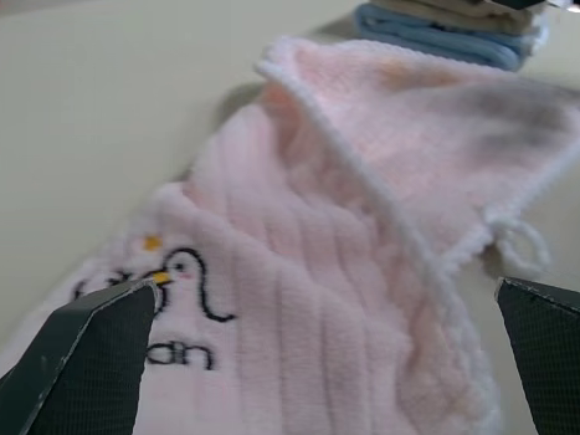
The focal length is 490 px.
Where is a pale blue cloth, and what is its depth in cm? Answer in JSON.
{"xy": [501, 51], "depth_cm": 40.6}
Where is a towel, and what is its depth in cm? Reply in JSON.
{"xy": [319, 403], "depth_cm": 14.2}
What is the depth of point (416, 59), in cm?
35.2
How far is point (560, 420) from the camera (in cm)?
7.8
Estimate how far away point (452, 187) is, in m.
0.247
